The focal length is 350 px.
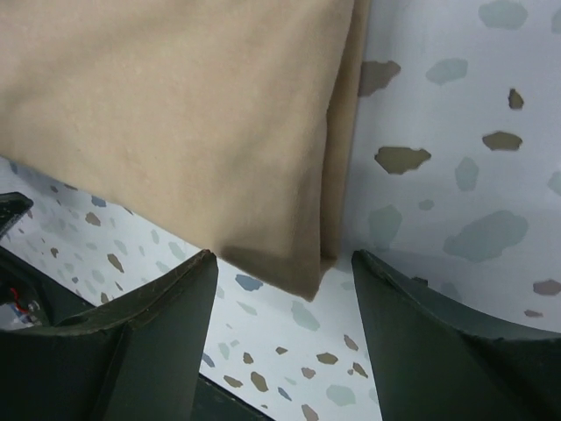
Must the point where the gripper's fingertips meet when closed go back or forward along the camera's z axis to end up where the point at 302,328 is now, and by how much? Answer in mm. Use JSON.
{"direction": "forward", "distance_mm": 43}

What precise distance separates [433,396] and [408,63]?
0.096m

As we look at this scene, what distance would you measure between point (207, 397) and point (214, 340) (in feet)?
0.247

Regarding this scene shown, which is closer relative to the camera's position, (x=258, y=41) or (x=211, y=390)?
(x=258, y=41)

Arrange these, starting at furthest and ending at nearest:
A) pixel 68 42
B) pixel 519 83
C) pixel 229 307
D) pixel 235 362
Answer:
pixel 235 362, pixel 229 307, pixel 68 42, pixel 519 83

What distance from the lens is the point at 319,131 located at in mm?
115

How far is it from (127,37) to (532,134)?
0.164m

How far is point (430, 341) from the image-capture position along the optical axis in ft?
0.235

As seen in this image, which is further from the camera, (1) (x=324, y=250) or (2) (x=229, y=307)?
(2) (x=229, y=307)

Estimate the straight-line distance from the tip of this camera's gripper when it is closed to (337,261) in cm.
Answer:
2.6

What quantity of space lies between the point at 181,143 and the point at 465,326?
0.433 ft

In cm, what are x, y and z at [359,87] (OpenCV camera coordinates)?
(2.5, -4.5, 12.1)

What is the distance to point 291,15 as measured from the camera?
0.106 meters

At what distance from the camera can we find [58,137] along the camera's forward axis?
0.677ft

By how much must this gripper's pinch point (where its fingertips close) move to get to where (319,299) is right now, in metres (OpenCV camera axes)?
(0.018, 0.025, 0.026)

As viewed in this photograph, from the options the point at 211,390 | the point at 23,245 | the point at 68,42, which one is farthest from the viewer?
the point at 23,245

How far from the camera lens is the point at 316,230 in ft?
0.441

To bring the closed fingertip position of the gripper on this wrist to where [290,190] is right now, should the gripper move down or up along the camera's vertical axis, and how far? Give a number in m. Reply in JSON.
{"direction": "up", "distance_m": 0.027}

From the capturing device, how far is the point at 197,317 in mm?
118

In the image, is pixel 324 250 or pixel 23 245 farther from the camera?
pixel 23 245

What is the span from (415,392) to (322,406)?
155 mm

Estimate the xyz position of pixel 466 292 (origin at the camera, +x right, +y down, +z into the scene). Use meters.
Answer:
(0.070, 0.030, 0.133)

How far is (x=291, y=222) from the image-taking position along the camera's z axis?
129 mm

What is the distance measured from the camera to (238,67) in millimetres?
126

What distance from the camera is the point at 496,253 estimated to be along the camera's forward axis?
12.1 cm

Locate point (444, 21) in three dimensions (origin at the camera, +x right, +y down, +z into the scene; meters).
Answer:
(0.046, -0.057, 0.101)

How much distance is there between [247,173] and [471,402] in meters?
0.102
